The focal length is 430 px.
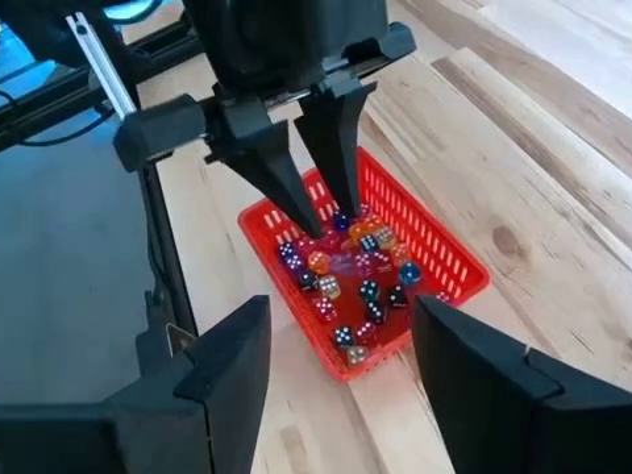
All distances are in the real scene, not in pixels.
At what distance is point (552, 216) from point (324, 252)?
18.0 centimetres

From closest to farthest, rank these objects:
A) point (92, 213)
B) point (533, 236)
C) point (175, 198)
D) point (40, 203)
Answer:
point (533, 236)
point (175, 198)
point (92, 213)
point (40, 203)

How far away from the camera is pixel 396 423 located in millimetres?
282

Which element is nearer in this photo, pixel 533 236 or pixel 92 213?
pixel 533 236

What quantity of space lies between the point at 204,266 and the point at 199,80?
0.292m

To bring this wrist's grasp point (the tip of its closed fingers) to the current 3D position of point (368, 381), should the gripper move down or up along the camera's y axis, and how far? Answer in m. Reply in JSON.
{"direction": "down", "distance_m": 0.083}

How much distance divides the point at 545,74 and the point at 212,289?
0.374 meters

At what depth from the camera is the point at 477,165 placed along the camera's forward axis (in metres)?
0.377

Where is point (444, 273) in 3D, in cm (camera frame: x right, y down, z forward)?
(9.1, 2.6, 30.4)

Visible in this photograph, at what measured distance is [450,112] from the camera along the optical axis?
41.8 cm

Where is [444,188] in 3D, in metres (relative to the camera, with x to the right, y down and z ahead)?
(0.111, -0.041, 0.372)

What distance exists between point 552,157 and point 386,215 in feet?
0.500

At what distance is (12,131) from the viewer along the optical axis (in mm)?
577

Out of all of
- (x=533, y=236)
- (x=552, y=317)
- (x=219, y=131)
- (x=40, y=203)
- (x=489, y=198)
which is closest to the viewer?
(x=219, y=131)

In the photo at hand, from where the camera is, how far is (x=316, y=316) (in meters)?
0.322

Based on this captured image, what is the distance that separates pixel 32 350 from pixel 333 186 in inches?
59.82

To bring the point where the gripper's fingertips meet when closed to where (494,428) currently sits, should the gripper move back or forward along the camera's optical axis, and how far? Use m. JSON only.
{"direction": "back", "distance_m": 0.040}

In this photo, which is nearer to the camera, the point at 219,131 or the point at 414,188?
the point at 219,131

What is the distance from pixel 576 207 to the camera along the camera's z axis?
333 mm

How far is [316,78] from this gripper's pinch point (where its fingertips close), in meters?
0.170

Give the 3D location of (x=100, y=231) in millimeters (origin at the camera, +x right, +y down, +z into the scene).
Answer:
(-822, -23, 1611)

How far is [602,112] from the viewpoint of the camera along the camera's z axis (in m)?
0.374

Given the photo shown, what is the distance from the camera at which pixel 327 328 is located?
12.63 inches

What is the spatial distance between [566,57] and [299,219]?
13.67 inches

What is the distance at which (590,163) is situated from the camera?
0.350 metres

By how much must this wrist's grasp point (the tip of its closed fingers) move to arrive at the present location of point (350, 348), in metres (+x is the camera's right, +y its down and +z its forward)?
(0.016, 0.060, 0.193)
